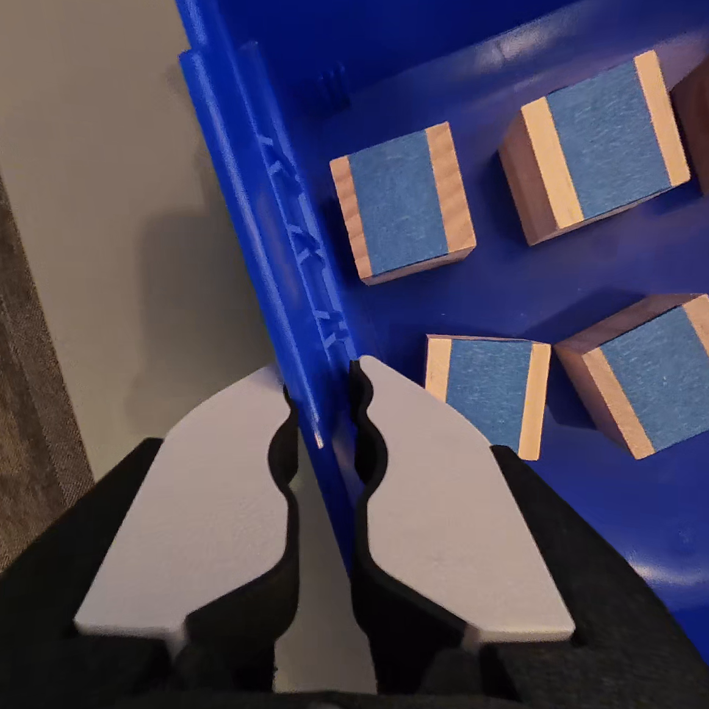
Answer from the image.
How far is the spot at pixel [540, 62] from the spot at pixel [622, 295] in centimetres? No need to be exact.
The estimated distance from the spot at pixel [622, 295] to the spot at pixel [540, 62] is 9 centimeters.

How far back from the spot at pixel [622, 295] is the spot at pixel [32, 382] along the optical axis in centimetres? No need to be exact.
The camera's distance to the spot at pixel [32, 382] is greater than its distance to the spot at pixel [622, 295] by 83 centimeters.

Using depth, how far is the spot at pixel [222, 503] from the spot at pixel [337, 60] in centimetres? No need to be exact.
Measured in 3D, the distance from the spot at pixel [222, 503] to the spot at pixel [337, 60] is 16 centimeters.

